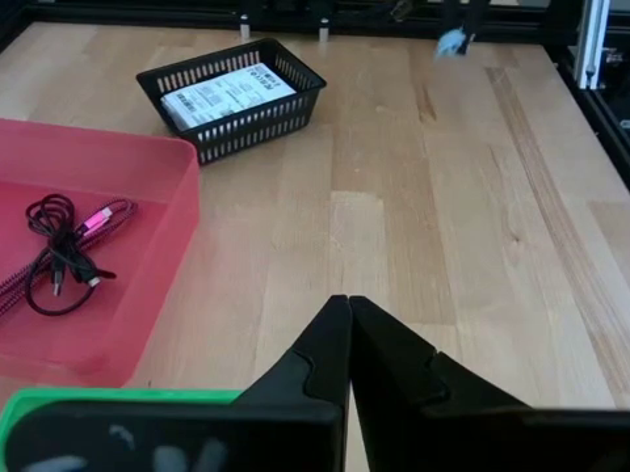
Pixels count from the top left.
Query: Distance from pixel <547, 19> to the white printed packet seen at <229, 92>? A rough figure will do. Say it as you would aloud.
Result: Eighteen inches.
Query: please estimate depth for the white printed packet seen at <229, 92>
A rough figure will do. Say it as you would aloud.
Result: Seventeen inches.
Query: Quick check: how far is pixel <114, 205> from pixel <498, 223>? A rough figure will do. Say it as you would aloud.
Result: Thirteen inches.
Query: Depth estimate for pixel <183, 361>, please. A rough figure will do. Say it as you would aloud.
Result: Eleven inches.
